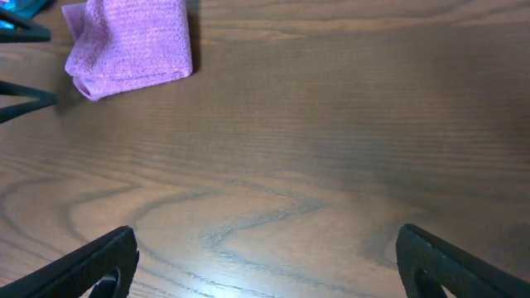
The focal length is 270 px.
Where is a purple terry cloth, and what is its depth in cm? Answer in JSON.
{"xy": [131, 52], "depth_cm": 30.6}
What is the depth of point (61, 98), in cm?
37.4
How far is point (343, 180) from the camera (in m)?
0.237
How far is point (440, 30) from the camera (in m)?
0.257
